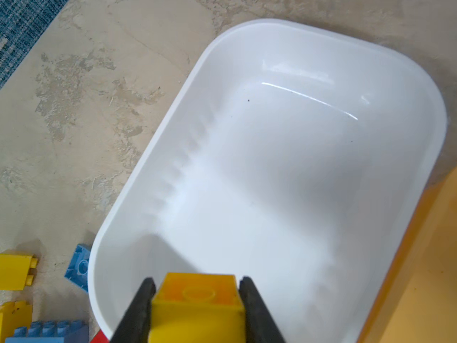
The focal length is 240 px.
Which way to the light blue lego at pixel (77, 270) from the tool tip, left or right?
left
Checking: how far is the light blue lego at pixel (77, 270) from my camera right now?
approx. 0.235 metres
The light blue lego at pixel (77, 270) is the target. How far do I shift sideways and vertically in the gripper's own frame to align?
left: 0.117 metres, down: 0.105 metres
